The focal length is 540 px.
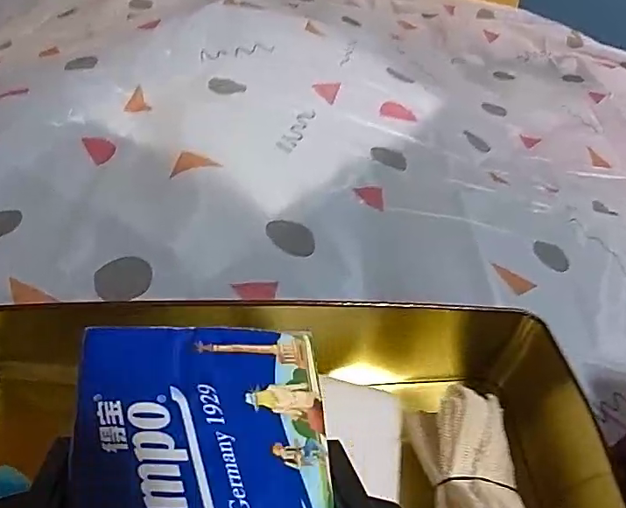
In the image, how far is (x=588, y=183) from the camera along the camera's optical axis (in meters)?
0.500

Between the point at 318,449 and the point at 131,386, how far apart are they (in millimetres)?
38

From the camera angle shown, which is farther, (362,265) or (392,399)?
(362,265)

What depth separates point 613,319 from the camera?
1.116 ft

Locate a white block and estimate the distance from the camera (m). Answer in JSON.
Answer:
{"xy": [362, 423], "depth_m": 0.206}

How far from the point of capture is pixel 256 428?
98mm

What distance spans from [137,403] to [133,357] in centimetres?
1.1

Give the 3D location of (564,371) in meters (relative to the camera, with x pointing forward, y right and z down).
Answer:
(0.214, 0.112, 0.047)

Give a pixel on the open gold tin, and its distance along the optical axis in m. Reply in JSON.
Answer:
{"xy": [563, 371], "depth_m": 0.214}

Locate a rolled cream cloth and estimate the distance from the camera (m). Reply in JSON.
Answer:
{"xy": [475, 484], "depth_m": 0.190}

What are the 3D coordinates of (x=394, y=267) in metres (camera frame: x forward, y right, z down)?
(0.325, 0.050, 0.008)

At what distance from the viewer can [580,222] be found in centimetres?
42.9

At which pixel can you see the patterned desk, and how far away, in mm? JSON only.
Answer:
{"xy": [200, 152], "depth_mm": 349}

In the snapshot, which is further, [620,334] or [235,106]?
[235,106]

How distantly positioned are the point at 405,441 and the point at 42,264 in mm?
209

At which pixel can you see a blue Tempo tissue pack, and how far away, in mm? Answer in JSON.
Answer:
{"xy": [195, 484], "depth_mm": 87}

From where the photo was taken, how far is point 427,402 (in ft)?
0.776

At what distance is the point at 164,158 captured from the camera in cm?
34.5

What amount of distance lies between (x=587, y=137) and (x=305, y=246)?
439mm

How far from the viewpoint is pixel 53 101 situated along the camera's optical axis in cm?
37.8

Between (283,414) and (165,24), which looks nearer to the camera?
(283,414)

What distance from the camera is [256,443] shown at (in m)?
0.096
